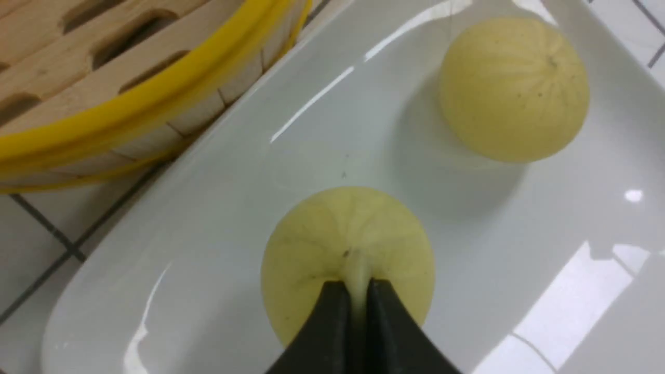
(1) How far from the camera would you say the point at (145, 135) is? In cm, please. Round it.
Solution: 13 centimeters
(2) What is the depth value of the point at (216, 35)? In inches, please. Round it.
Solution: 5 inches
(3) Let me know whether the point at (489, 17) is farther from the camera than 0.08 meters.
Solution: Yes
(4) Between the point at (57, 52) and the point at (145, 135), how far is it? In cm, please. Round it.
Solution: 5 centimeters
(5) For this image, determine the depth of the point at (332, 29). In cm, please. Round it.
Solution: 17 centimeters
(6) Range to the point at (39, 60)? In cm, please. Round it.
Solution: 15 centimeters
